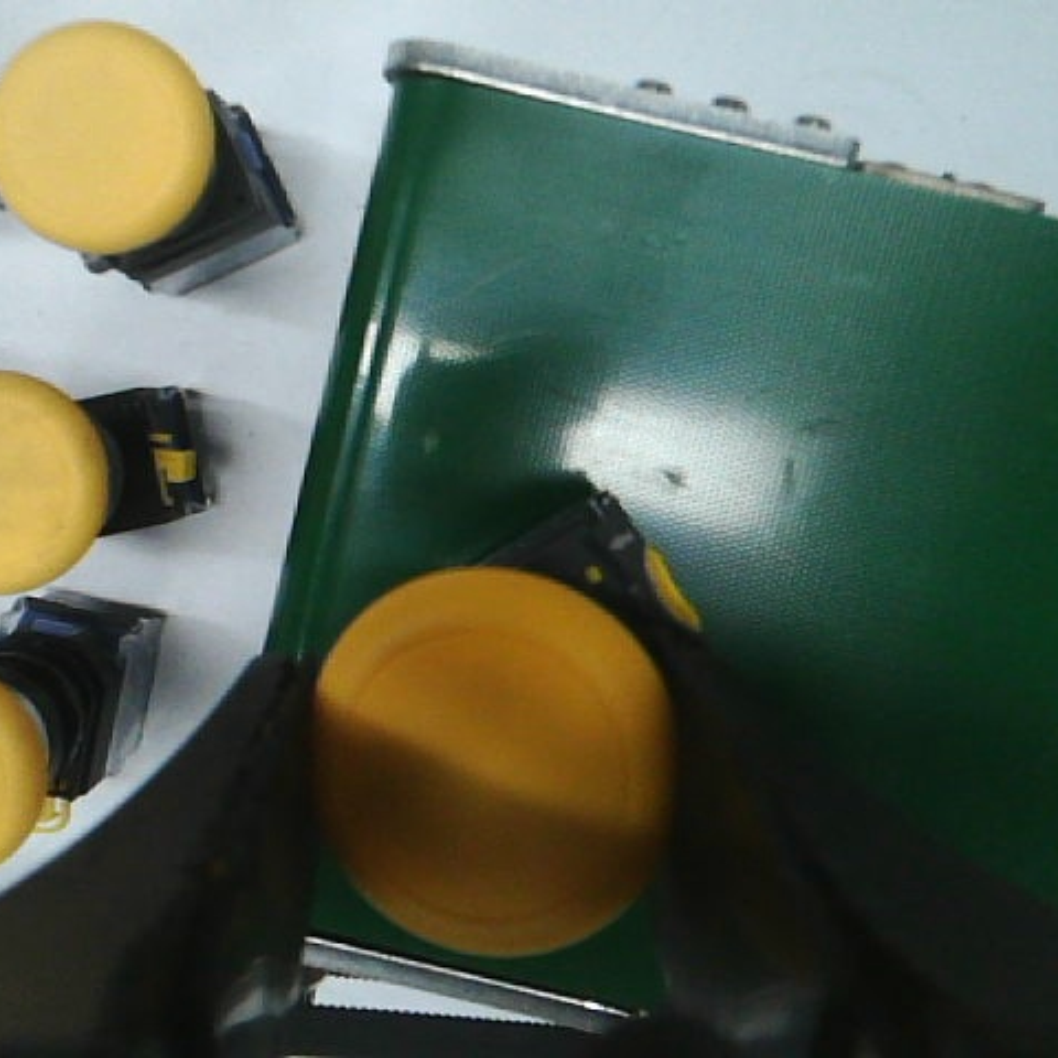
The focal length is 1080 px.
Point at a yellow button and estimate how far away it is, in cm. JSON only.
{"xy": [492, 761], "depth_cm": 10.5}
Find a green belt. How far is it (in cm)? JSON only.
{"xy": [876, 441], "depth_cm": 17.9}
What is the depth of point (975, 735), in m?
0.181
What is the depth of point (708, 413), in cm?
17.9
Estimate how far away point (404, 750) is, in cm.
10.6
